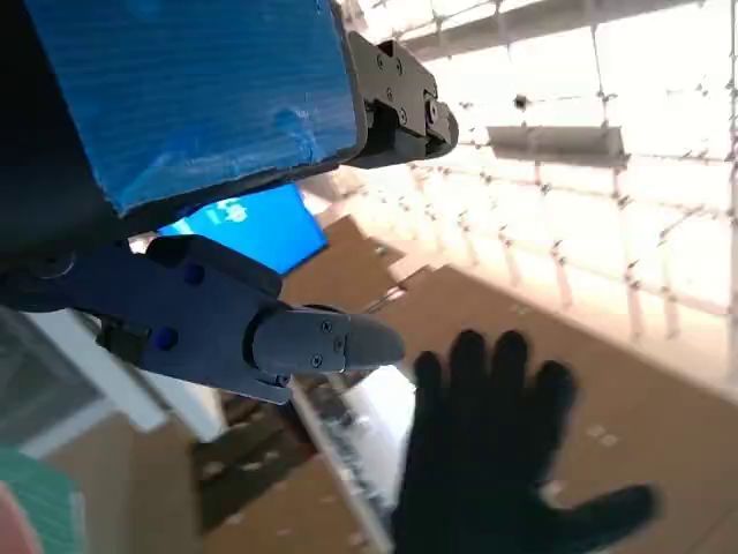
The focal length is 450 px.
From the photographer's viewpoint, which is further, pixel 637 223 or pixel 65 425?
pixel 637 223

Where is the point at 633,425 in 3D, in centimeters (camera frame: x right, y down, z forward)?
(124.3, 67.8, 209.2)

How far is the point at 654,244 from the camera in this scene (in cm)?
263.2

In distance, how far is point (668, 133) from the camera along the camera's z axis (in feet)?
7.409

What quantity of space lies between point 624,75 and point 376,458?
94.07 inches

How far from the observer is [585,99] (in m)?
2.555

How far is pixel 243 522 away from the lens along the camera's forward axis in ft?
7.024

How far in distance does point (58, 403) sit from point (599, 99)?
2787 millimetres

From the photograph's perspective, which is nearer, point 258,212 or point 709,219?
point 258,212

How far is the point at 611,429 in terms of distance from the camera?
2092mm

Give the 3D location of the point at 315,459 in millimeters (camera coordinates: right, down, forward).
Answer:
(-276, 953, 2389)

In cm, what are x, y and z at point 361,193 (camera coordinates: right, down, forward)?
(-6.6, -96.2, 503.3)

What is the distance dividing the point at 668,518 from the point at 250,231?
1.881m

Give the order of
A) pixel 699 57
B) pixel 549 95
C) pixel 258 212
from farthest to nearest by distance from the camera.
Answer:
pixel 549 95, pixel 699 57, pixel 258 212

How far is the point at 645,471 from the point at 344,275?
2.013m

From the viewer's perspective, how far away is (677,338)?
2605 millimetres

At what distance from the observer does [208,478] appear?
2351mm

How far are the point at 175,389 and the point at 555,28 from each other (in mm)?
2623

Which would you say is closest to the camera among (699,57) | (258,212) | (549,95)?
(258,212)

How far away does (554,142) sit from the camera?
2.896m

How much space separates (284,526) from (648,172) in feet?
8.605

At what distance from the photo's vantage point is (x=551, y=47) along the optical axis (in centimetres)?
256.2
